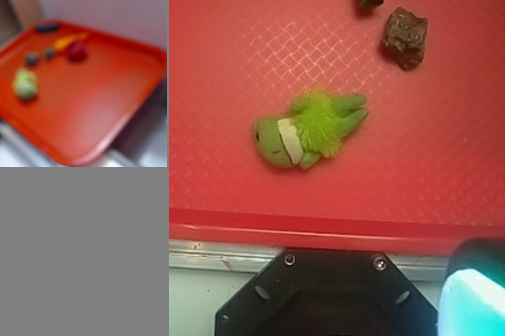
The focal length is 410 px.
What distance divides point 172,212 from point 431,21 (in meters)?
0.231

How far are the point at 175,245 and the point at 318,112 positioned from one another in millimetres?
136

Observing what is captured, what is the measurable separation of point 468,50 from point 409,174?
3.94 inches

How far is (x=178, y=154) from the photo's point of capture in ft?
0.907

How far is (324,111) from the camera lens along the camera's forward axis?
0.260m

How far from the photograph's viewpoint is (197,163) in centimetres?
27.8

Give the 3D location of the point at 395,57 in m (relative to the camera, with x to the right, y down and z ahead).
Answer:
(0.042, -0.078, 0.287)

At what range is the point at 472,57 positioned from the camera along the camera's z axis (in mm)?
301

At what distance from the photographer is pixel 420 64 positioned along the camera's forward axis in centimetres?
29.6

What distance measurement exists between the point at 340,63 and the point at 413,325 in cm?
18.0

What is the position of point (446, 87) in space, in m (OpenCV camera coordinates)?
(0.079, -0.057, 0.299)

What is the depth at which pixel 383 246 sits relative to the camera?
28.2cm

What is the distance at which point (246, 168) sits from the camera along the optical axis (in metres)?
0.282

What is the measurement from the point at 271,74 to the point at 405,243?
148mm

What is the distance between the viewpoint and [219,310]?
0.846 feet

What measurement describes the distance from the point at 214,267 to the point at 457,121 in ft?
0.659

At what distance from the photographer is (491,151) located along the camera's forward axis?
303mm

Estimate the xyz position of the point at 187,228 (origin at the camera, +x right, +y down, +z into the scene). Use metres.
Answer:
(-0.099, 0.042, 0.267)
